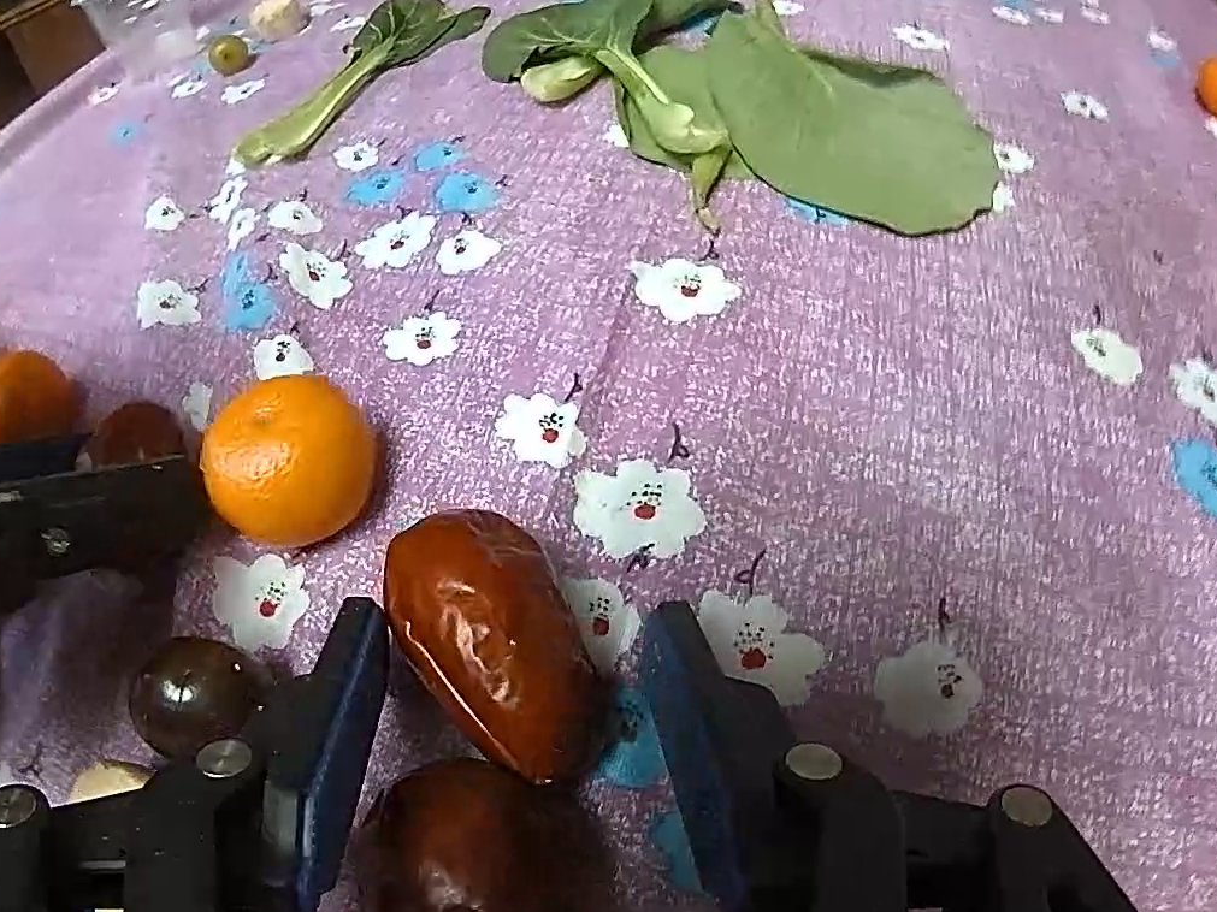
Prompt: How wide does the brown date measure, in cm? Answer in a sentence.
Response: The physical width of the brown date comes out to 2.6 cm.

